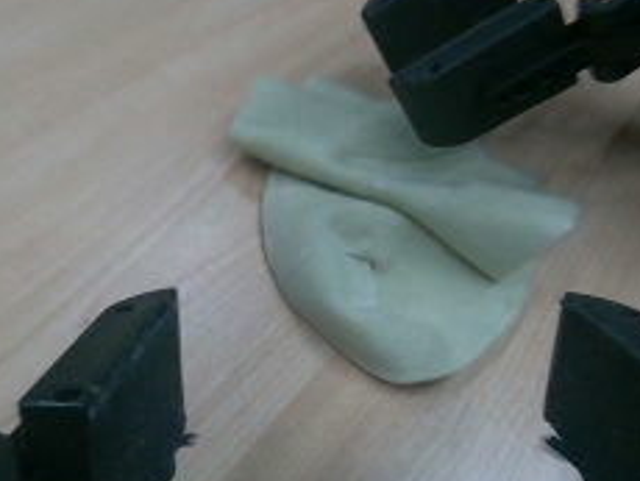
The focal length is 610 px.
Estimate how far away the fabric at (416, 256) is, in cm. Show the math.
True span ≈ 7.8 cm
Edge pixels: (273, 176), (516, 312)
Apparent span = √((516 - 273)² + (312 - 176)²) = 278 px
Distance = focal length × true span / apparent span = 610 × 7.8 / 278 = 17.1 cm
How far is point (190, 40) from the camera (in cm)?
20.0
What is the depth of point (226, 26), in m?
0.208
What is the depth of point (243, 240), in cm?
16.0
